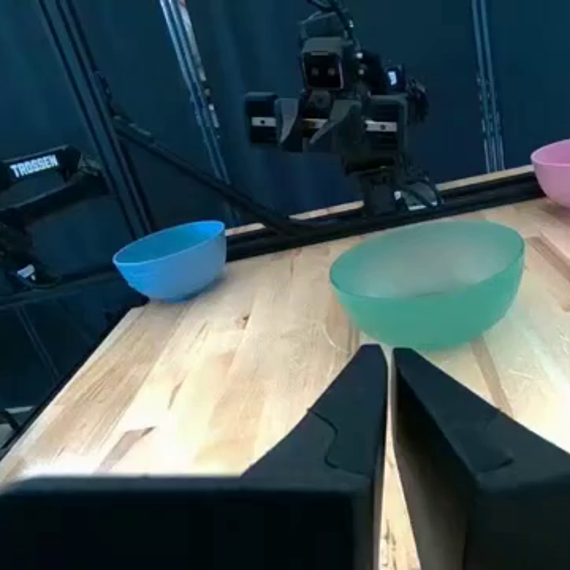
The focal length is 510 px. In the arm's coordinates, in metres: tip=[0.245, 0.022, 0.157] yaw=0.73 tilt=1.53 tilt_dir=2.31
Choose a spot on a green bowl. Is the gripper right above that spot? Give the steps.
Green bowl: pixel (426, 282)
Where the gripper would land: below the picture
Error right in the picture: about 0.043 m
Error up in the picture: about 0.392 m
Picture right, in the arm's axes = (cos(yaw), sin(yaw)) = (cos(0.73), sin(0.73)) = (0.745, 0.667)
Picture up, in the arm's axes = (-sin(yaw), cos(yaw)) = (-0.667, 0.745)
Move = error right * picture right + error up * picture up = 0.043 * (0.745, 0.667) + 0.392 * (-0.667, 0.745) = (-0.229, 0.321) m
Goal = tip + move = (0.245, 0.022) + (-0.229, 0.321) = (0.016, 0.343) m
Distance to move = sqrt((-0.229)^2 + 0.321^2) = 0.394 m
Lined up (within 0.02 m)? 0.394 >= 0.02, so no
